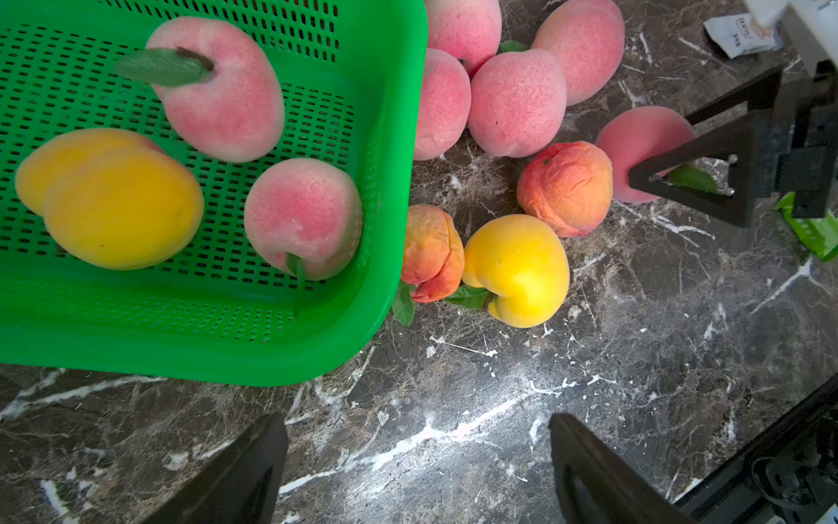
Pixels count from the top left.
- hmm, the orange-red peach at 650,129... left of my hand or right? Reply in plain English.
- Right.
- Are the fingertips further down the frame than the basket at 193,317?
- Yes.
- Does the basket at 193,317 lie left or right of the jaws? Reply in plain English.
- Left, as far as I can tell.
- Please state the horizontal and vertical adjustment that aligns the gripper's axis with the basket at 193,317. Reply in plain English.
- To center the basket at 193,317 on the tool axis, the gripper moves 13.8 cm left and 2.3 cm down.
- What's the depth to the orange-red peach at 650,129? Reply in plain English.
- The camera is 23.9 cm from the orange-red peach at 650,129.
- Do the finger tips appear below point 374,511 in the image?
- No.
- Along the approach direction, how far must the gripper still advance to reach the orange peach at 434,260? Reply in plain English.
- 11.7 cm in the pointing direction.
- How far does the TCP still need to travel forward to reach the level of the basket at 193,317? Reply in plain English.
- 8.5 cm in the pointing direction.
